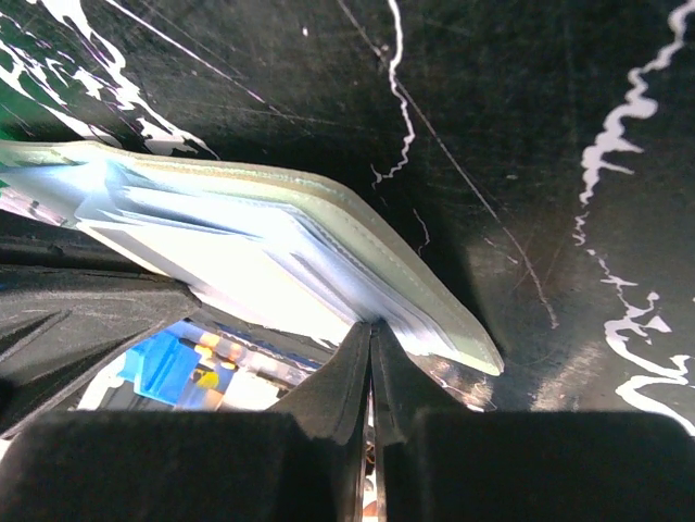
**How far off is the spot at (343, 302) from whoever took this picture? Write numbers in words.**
thirteen centimetres

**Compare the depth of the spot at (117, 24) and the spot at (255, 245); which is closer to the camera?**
the spot at (117, 24)

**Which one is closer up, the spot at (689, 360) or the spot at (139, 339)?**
the spot at (689, 360)

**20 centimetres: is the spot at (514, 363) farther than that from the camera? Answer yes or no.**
no

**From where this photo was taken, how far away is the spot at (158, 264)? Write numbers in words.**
fifteen centimetres

